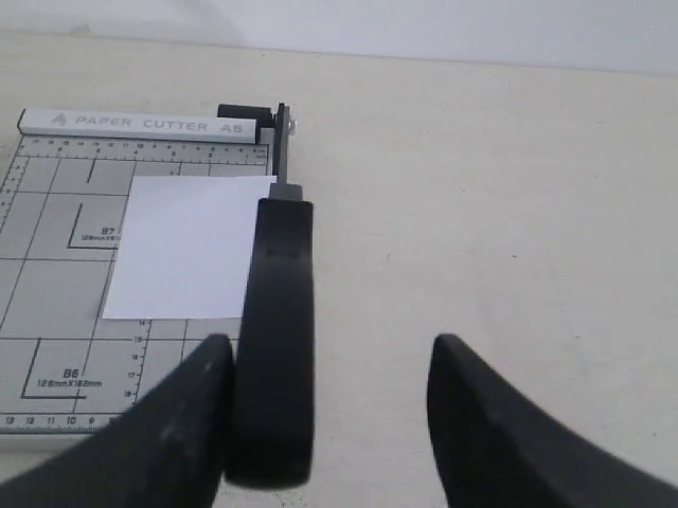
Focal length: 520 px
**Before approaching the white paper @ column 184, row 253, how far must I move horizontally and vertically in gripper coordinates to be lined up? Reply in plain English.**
The sideways and vertical offset from the gripper's axis to the white paper @ column 184, row 253 is 3.6 inches to the left and 2.2 inches down.

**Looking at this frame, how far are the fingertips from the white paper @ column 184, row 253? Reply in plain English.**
From the end effector fingertips to the white paper @ column 184, row 253 it is 9.0 inches.

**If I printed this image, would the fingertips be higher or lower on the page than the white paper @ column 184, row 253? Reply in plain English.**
The fingertips are lower in the image.

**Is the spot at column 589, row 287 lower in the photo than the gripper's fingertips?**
No.

